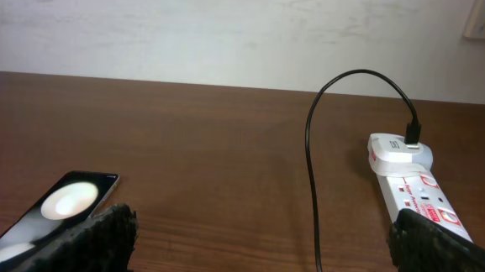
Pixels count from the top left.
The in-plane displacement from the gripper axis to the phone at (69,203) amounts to 0.225 metres to the left and 0.143 metres down.
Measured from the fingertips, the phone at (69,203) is 0.314 metres away.
